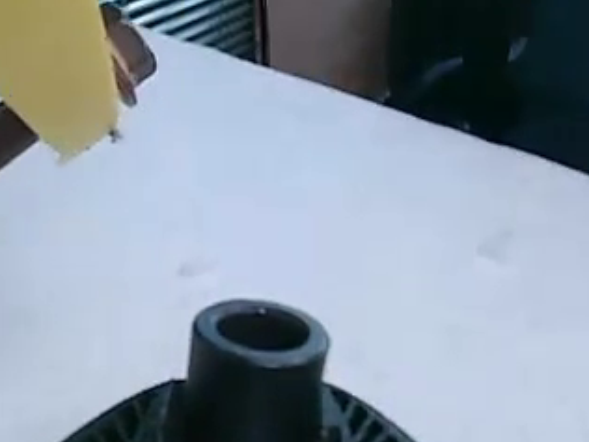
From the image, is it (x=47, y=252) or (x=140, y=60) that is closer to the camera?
(x=140, y=60)

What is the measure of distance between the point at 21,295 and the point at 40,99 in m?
0.224

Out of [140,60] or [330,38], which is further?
[330,38]

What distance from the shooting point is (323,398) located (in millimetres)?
128

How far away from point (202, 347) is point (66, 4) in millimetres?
51

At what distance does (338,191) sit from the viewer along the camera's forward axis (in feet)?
1.405

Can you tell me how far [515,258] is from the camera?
389 mm

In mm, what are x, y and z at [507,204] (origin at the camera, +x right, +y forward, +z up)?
(108, 430, 8)

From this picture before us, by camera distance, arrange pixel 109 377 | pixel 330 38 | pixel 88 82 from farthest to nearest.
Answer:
pixel 330 38
pixel 109 377
pixel 88 82

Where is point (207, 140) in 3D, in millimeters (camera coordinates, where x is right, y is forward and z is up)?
(-47, 460, 44)

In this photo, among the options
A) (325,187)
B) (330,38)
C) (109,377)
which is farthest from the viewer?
(330,38)

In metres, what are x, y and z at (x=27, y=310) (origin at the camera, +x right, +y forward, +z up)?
(-0.106, 0.328, -0.035)

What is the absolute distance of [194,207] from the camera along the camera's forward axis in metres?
0.403

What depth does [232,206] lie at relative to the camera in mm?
408

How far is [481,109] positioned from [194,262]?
0.443 meters

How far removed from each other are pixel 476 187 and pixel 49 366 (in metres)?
0.241

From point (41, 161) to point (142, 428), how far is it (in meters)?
0.336

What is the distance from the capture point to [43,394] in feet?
0.954

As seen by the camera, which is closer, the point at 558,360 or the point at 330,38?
the point at 558,360

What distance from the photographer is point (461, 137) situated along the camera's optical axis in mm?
489

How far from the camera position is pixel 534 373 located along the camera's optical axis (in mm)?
322

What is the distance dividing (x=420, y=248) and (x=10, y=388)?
191 millimetres

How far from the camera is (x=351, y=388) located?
0.306 metres
